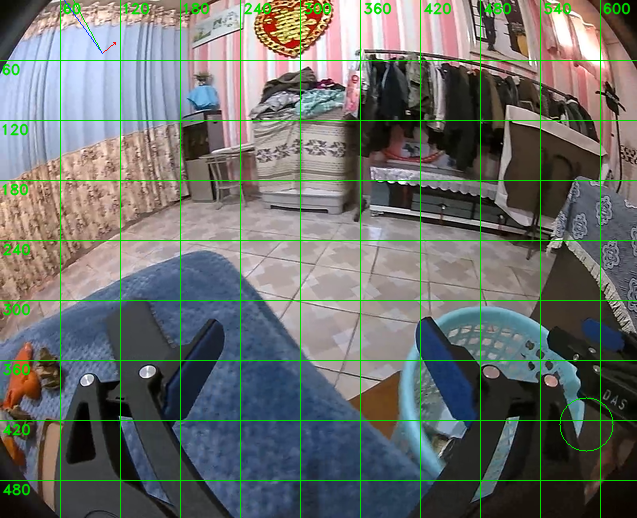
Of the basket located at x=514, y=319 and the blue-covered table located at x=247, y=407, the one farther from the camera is the basket.
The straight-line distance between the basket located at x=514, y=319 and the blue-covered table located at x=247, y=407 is 0.34 m.
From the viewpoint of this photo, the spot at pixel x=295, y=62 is 1.81 m away.
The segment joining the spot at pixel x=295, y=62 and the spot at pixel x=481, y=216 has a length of 2.15 m.
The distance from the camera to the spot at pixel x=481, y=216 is 1.61 m.
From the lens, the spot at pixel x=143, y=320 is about 0.24 m away.
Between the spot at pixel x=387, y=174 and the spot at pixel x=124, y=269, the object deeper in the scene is the spot at pixel x=387, y=174.
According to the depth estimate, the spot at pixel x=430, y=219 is 1.78 m from the camera.
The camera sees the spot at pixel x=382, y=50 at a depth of 1.37 m.
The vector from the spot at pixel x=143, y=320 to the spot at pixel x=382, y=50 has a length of 2.13 m.
